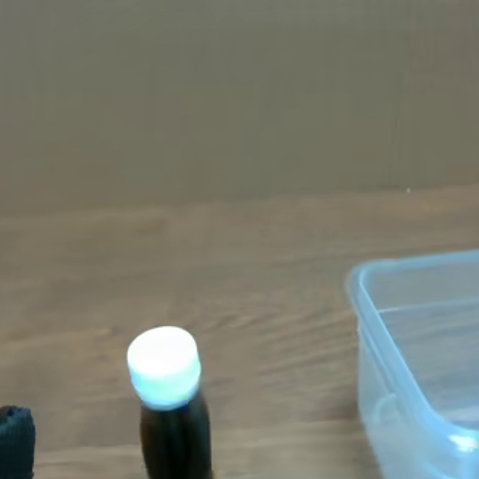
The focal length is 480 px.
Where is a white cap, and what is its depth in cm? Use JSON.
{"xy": [162, 350], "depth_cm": 19.5}
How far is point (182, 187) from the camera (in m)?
0.603
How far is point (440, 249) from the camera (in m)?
0.485
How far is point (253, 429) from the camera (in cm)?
30.2
